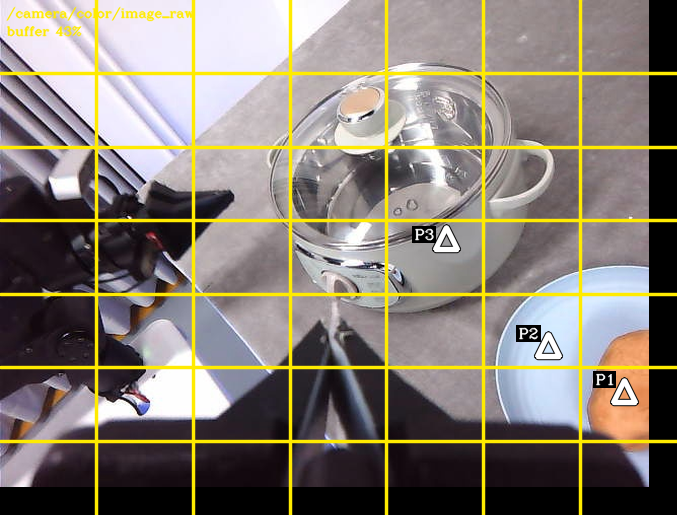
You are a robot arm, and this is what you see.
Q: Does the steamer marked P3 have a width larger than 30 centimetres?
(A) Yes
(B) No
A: B
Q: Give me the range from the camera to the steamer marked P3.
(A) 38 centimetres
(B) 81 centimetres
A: A
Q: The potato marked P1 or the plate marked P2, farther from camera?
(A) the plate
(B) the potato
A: A
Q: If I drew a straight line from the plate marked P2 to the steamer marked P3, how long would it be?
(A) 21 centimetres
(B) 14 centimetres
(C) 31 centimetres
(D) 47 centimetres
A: B
